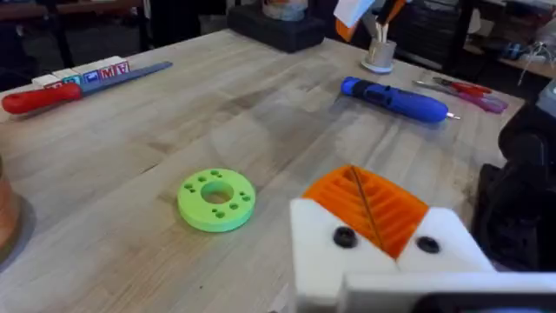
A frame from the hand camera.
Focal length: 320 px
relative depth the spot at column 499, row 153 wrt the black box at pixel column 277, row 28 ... -23.8 cm.
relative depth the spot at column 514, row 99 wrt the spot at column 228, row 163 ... 32.3 cm.
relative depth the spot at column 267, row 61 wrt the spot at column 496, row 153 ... 20.2 cm.
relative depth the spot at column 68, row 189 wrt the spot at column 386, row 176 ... -9.7 cm.
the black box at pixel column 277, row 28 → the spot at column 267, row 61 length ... 10.4 cm.
